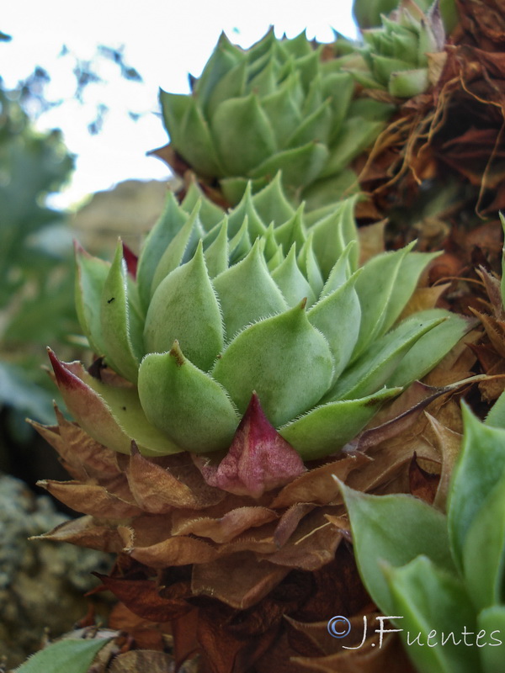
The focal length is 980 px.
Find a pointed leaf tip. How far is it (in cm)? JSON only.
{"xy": [253, 458], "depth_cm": 16.7}
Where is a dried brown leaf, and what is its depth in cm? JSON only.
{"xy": [236, 579], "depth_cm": 17.7}
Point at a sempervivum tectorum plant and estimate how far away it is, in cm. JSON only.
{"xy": [272, 120], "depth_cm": 23.9}
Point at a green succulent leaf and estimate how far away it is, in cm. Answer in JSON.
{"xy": [120, 322], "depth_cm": 18.9}
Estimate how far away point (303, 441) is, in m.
0.173
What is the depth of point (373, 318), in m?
0.195
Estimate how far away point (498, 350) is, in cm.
18.3
